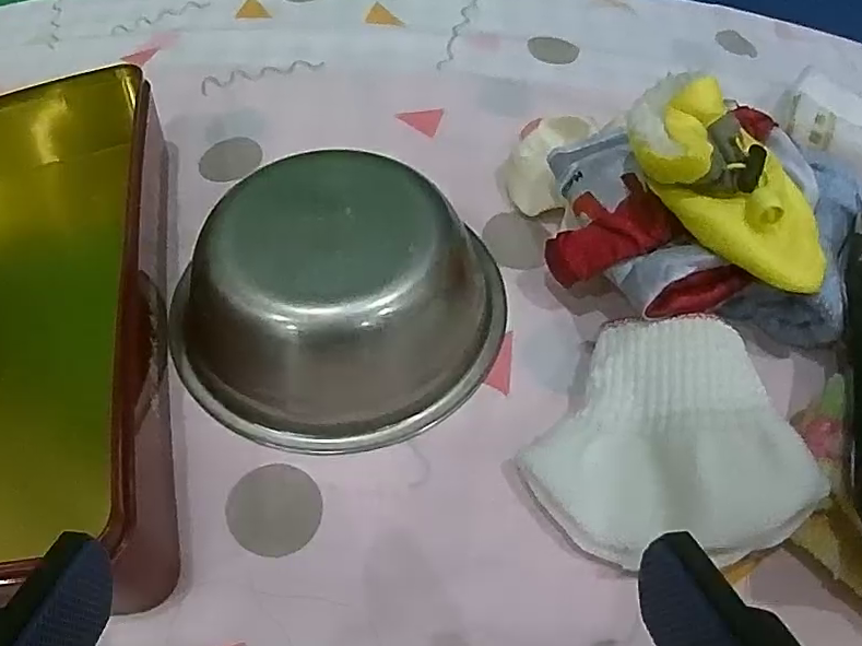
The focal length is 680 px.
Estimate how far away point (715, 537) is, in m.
0.178
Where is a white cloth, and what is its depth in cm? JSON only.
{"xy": [674, 443], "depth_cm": 19.5}
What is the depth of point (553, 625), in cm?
18.6
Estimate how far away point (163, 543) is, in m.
0.186
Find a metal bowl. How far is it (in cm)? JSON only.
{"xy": [340, 309], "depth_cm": 20.9}
